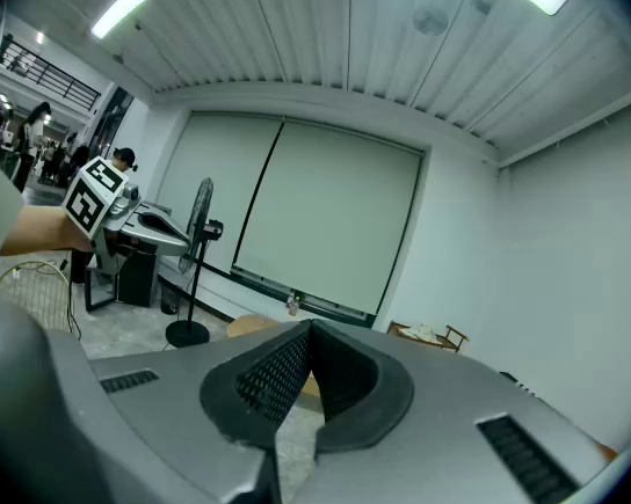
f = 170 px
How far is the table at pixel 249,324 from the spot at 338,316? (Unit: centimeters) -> 112.2
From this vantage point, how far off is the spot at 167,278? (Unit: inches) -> 77.0
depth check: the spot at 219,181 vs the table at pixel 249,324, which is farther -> spot at 219,181
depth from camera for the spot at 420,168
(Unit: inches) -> 67.0
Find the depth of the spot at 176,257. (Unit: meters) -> 2.072
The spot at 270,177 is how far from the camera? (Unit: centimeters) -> 190.4
